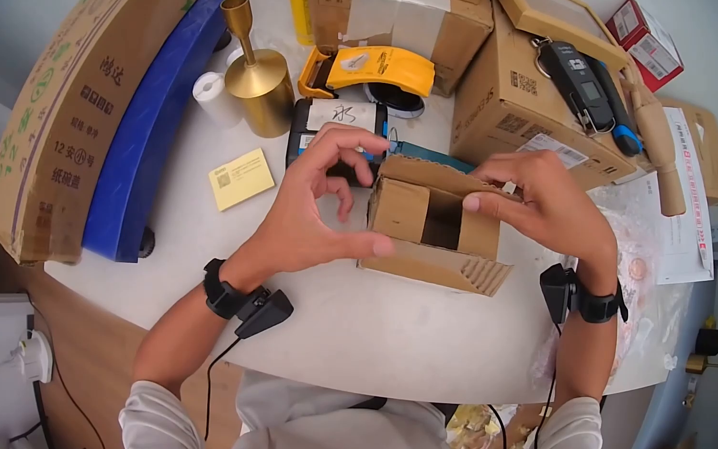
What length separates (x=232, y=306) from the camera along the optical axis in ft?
0.876

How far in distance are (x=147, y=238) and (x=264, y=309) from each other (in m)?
0.200

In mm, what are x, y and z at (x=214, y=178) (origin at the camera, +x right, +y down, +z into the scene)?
(-181, -59, 337)

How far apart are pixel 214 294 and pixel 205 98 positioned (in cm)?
22.2

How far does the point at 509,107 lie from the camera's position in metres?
0.224

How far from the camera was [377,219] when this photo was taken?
25.9 centimetres

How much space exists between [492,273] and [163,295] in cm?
39.8

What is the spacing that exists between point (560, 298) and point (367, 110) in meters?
0.289

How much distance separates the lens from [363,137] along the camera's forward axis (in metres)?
0.221

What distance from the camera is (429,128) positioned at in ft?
1.228

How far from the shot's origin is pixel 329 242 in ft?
0.710

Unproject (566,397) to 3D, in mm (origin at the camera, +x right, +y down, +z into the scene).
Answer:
(269, 218, 259)

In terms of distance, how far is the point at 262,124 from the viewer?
0.341m

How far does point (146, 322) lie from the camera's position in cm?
32.8

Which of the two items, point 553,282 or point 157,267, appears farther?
point 157,267

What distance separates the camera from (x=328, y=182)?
28.4cm

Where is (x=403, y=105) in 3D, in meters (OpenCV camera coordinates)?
(0.058, -0.155, 0.361)

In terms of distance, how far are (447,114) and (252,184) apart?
0.277 metres

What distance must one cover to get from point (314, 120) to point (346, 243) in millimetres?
169
